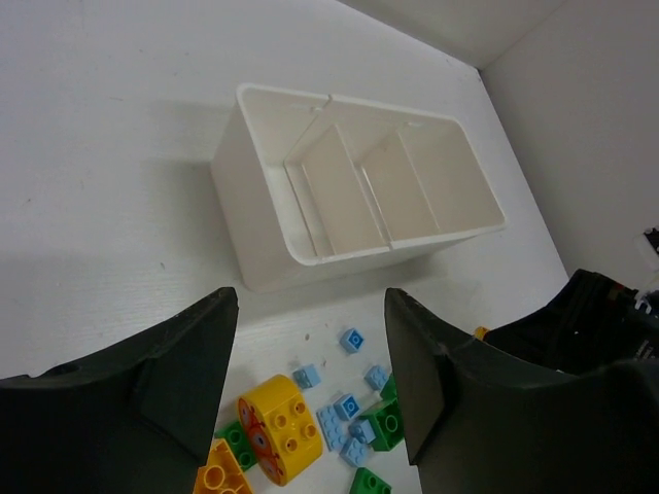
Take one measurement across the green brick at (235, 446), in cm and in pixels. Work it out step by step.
Actual size ≈ 3.1 cm
Edge pixels: (225, 427), (247, 468)
Size in the image = √((247 - 225)² + (468 - 427)²) = 47 px
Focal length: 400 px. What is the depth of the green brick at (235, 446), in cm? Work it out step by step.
Distance from the camera = focal length · actual size / size in the image = 400 · 3.1 / 47 = 26.4 cm
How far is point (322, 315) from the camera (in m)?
0.361
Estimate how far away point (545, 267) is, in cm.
65.8
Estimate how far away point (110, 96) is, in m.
0.323
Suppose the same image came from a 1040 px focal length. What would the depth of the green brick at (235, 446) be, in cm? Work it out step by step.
Distance from the camera = focal length · actual size / size in the image = 1040 · 3.1 / 47 = 68.6 cm
